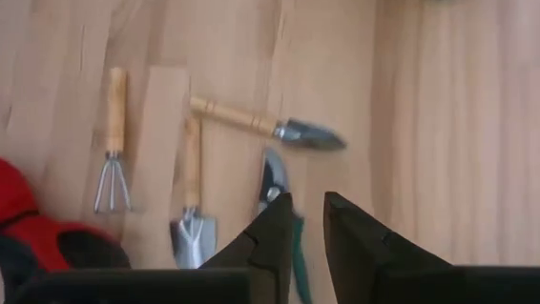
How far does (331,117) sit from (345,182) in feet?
0.235

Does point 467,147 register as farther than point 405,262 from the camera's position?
Yes

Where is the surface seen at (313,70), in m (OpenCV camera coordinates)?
(0.049, -0.090, 0.341)

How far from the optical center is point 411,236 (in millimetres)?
319

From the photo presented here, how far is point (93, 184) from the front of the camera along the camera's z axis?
330 mm

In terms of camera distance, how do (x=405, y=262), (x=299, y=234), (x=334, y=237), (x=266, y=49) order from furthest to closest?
(x=266, y=49) → (x=299, y=234) → (x=334, y=237) → (x=405, y=262)

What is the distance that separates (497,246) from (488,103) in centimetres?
15.6

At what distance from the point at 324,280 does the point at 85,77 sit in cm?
33.8

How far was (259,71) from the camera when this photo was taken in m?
0.343

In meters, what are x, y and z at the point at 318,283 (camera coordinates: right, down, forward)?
(0.050, 0.135, 0.315)

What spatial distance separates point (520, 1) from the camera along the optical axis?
0.348 m

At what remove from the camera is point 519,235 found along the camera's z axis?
1.040 ft

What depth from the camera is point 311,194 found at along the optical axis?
325mm

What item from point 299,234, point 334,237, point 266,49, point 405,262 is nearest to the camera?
point 405,262

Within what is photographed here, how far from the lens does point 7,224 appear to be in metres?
0.278

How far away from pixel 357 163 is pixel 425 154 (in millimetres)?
76

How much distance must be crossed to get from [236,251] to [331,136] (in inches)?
10.87

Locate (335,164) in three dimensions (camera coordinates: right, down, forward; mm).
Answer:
(70, 13, 329)

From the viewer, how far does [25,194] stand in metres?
0.303

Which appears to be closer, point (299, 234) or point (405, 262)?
point (405, 262)

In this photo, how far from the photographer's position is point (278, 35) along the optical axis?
347mm

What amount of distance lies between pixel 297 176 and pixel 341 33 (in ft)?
0.555

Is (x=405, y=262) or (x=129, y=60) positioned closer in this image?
(x=405, y=262)
